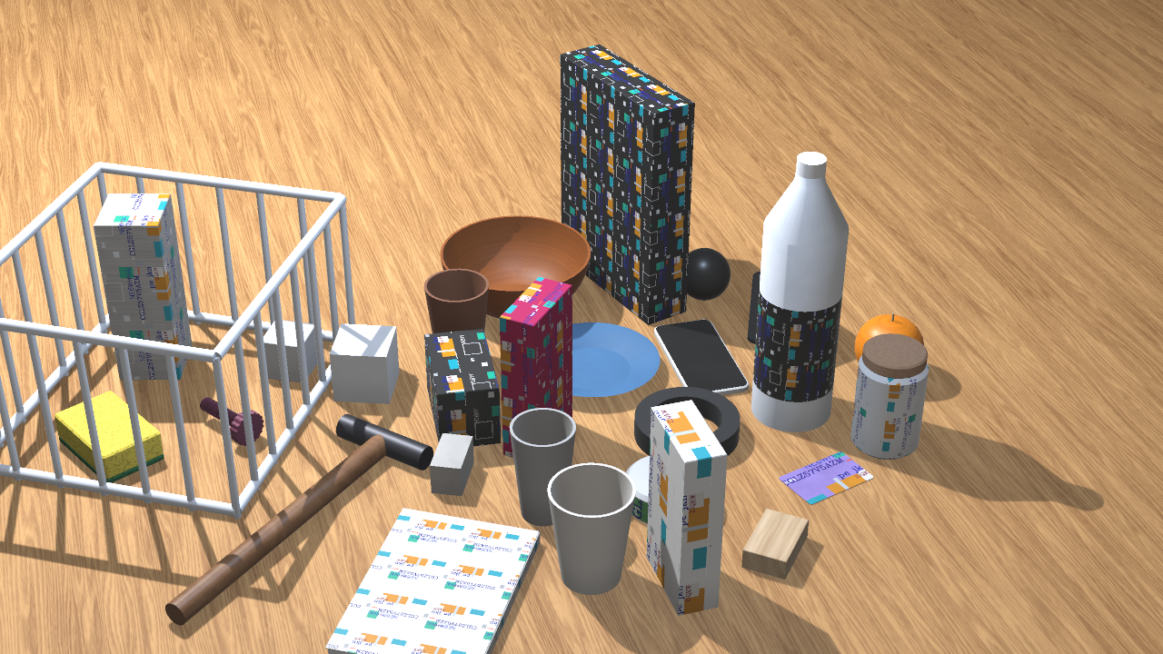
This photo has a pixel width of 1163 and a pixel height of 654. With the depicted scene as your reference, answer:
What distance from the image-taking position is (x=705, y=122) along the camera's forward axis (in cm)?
252.1

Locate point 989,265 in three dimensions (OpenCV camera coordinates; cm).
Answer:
(51.6, -7.8, 217.4)

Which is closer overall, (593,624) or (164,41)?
(593,624)

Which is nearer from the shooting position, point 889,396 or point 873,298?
point 889,396

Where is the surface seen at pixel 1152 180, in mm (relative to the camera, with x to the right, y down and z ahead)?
(787, -202, 2371)

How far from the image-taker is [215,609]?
163.1 cm

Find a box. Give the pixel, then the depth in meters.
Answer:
(462, 385), 1.817 meters

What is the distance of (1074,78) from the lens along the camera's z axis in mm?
2654

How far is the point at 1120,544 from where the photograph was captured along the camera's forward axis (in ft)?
5.625

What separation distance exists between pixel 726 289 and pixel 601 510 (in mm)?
532

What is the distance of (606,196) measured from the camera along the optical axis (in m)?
2.047

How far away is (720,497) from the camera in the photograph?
1.560m

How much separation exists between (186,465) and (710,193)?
35.24 inches

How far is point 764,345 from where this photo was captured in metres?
1.836

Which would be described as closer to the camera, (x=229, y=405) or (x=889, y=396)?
(x=889, y=396)

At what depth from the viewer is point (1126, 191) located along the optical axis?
234.4 centimetres

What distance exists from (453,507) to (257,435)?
247 mm

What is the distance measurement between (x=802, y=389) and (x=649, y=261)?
269 millimetres

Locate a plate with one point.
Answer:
(611, 360)
